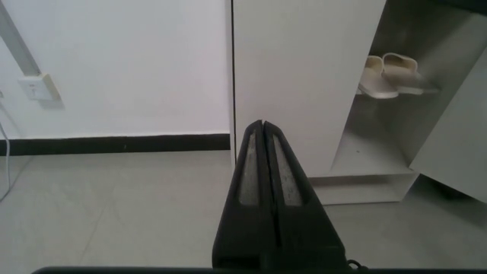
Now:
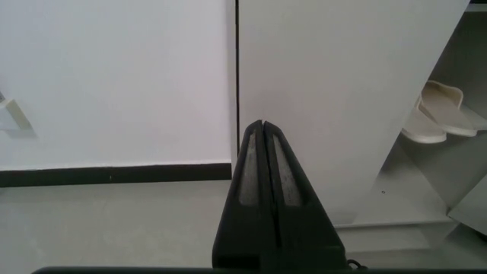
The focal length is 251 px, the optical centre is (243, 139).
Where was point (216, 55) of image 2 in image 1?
[217, 35]
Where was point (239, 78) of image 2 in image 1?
[234, 38]
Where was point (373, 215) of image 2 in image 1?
[347, 167]
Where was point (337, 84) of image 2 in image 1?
[305, 44]
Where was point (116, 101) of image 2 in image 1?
[133, 76]
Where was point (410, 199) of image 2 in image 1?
[379, 156]
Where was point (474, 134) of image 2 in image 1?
[420, 93]
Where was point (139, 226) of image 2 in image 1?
[151, 184]
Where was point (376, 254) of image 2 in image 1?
[353, 206]
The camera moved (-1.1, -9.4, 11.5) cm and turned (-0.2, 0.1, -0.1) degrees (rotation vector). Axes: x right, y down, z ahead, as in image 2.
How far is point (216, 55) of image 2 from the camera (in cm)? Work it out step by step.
Same point in image 1: (217, 35)
Lens distortion: small
Without the rotation = (217, 35) rotated by (0.2, -0.1, 0.1) degrees = (217, 34)
Shift in y = 34 - 55 = -21 px
Pixels from centre = 34 - 139 = -105 px
Depth = (focal length × move down - pixels from centre × move ahead) / shift = (251 × (-9.4) - (-105) × 11.5) / (-21) = (-2359.4 - (-1207.5)) / (-21) = -1151.9 / (-21) = 54.9 cm
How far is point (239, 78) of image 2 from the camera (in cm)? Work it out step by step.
Same point in image 1: (234, 38)
Lens distortion: small
Without the rotation = (234, 38) rotated by (0.2, -0.1, 0.1) degrees = (234, 37)
Shift in y = 37 - 78 = -41 px
Pixels from centre = 37 - 139 = -102 px
Depth = (focal length × move down - pixels from centre × move ahead) / shift = (251 × (-9.4) - (-102) × 11.5) / (-41) = (-2359.4 - (-1173)) / (-41) = -1186.4 / (-41) = 28.9 cm
